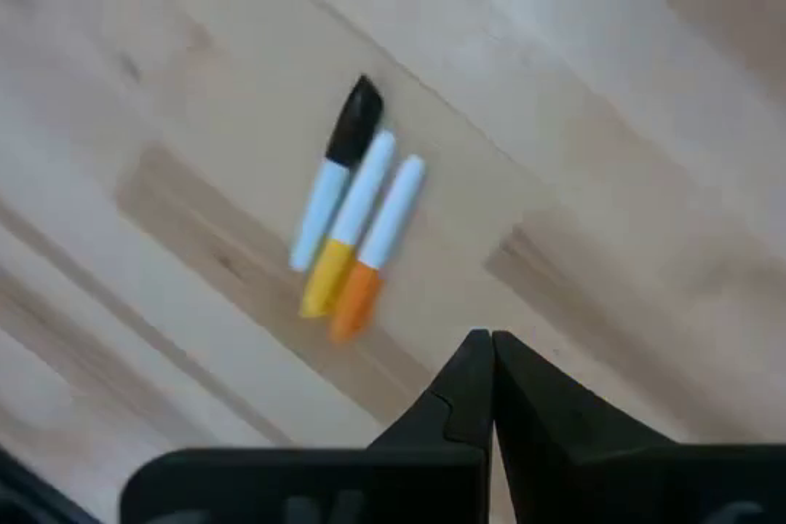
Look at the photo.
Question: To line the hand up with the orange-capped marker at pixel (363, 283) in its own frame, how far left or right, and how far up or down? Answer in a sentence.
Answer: To center the orange-capped marker at pixel (363, 283) on the tool axis, the gripper moves 4.6 centimeters to the left and 2.5 centimeters down.

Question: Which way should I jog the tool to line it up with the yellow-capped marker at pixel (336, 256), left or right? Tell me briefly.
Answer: Left, judging by the image.

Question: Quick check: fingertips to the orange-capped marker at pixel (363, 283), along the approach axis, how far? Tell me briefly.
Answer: About 9.5 centimeters.

